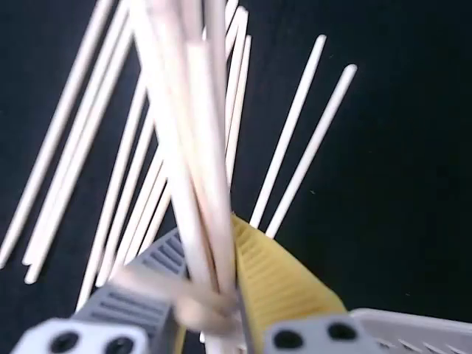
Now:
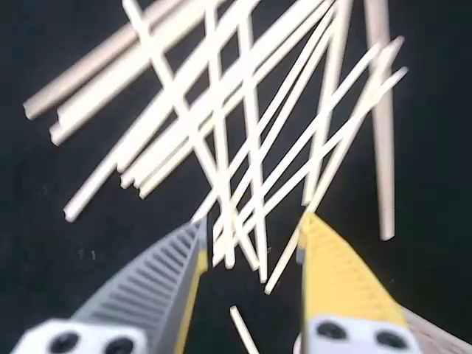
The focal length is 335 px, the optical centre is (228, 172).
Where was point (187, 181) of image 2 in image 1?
hidden
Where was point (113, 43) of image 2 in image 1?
[37, 171]
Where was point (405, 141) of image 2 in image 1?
[389, 144]
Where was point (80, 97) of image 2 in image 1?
[33, 236]
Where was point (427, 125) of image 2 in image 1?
[412, 113]
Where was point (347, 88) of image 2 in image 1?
[298, 113]
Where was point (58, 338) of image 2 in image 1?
on the gripper
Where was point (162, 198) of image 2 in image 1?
hidden
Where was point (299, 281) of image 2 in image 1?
hidden
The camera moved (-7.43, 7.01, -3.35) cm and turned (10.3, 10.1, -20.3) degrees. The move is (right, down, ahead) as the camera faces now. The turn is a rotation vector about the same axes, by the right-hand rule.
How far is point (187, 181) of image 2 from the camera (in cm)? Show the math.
Same point in image 1: hidden, so can't triangulate
Depth ≈ 21.9 cm
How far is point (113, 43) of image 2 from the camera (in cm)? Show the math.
Same point in image 1: (37, 171)
Lens distortion: small
With the camera's turn undone = (37, 171) rotated by (-10.3, -10.1, 20.3) degrees = (-46, 148)
Parallax in x = -46 - 113 = -159 px
Pixels from centre = -46 - 228 = -274 px
Depth = (focal length * move right - pixels from centre * move ahead) / parallax = (335 * (-7.43) - (-274) * (-3.35)) / (-159) = (-2489.05 - 917.9) / (-159) = -3406.95 / (-159) = 21.4 cm
